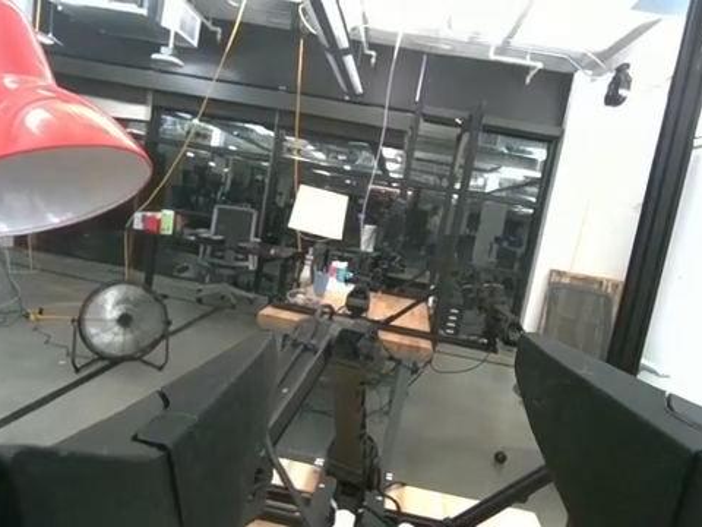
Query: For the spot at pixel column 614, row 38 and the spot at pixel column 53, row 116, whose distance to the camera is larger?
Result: The spot at pixel column 614, row 38.
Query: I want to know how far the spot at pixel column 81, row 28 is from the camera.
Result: 4.93 m.
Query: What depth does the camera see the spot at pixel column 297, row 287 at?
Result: 2.40 m.
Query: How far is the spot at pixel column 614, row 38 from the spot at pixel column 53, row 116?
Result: 4.74 m.
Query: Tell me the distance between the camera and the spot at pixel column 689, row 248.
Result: 3.72 m.
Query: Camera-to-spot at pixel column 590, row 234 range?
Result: 4.27 m.
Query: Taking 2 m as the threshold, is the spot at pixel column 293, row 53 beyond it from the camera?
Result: Yes.
